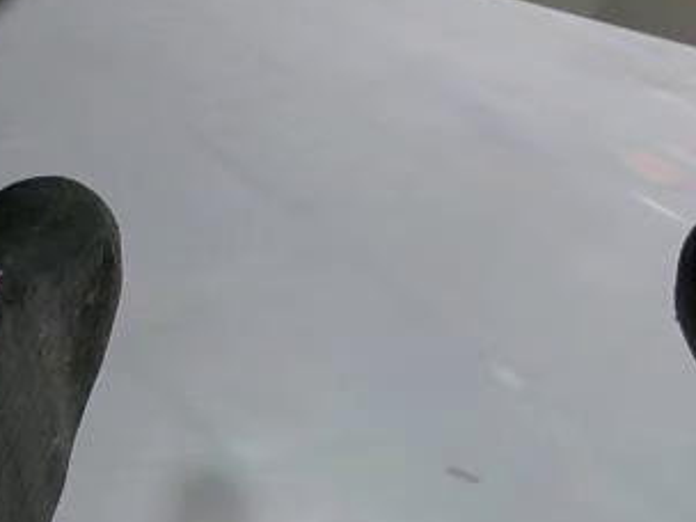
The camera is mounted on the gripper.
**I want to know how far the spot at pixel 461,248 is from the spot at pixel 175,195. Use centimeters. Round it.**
12 cm

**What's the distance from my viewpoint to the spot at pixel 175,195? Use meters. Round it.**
0.36 m

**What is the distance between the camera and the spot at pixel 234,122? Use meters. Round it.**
0.44 m

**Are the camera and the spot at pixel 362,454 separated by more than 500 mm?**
no

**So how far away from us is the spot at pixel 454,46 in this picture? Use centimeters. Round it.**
70 cm

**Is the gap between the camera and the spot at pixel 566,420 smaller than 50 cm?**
yes

